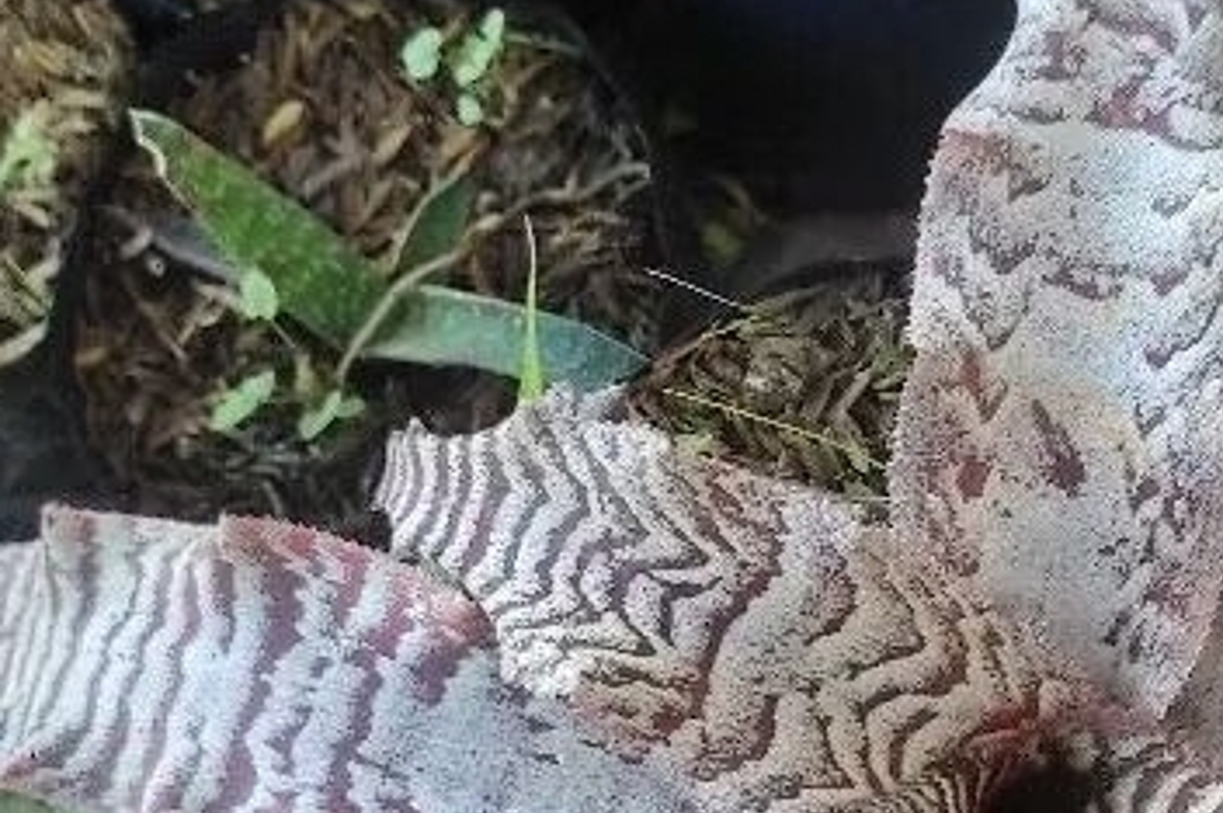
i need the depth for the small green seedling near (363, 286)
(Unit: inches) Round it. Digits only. 29
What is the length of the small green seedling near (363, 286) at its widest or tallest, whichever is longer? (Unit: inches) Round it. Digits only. 4
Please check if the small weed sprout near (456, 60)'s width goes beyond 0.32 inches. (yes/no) Yes.
